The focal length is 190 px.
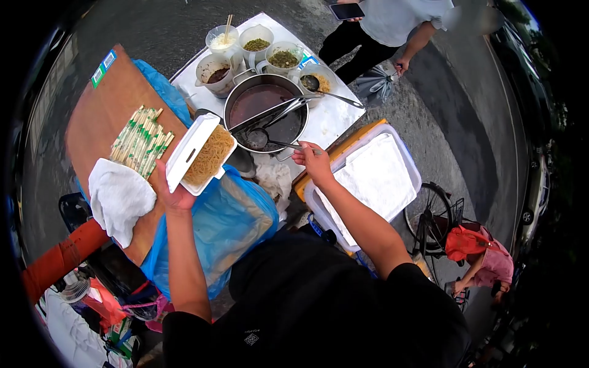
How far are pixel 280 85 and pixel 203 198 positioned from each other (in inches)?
20.94

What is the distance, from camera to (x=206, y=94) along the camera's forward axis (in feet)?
2.27

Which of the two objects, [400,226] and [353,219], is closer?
[353,219]

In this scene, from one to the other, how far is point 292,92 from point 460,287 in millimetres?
1646

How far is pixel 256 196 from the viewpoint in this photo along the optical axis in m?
0.52

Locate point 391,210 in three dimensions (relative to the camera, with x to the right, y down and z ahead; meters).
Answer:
(0.408, 0.096, 0.755)

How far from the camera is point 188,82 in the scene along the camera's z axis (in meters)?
0.67

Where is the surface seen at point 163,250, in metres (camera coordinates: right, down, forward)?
(-0.426, 0.193, 0.464)

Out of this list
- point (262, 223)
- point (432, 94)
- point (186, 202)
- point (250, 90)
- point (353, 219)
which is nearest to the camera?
point (186, 202)

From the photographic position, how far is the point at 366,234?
428 millimetres

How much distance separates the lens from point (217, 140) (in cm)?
35.9

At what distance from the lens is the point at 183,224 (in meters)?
0.37

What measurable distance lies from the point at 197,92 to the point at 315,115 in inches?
21.75

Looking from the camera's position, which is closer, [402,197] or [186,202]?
[186,202]

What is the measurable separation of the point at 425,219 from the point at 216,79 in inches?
72.48

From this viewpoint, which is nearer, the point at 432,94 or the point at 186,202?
the point at 186,202

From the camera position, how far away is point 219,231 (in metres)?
0.54

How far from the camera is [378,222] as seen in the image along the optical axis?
42.3 cm

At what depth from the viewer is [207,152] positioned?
35.4cm

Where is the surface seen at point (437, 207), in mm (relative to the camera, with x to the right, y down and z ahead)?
(1660, 221, 1806)

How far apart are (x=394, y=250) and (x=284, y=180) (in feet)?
1.75

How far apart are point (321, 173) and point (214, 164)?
269mm

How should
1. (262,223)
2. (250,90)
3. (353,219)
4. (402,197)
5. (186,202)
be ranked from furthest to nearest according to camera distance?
(402,197) > (250,90) > (262,223) > (353,219) > (186,202)
